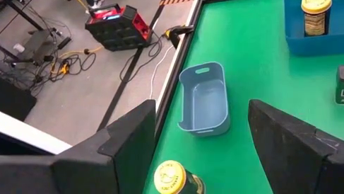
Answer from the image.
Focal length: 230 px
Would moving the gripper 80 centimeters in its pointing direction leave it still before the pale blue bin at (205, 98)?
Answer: no
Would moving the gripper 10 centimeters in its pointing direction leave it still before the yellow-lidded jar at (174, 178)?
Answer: yes
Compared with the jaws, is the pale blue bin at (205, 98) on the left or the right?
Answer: Right for the pale blue bin at (205, 98).
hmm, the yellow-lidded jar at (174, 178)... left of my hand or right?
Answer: Left, no doubt.
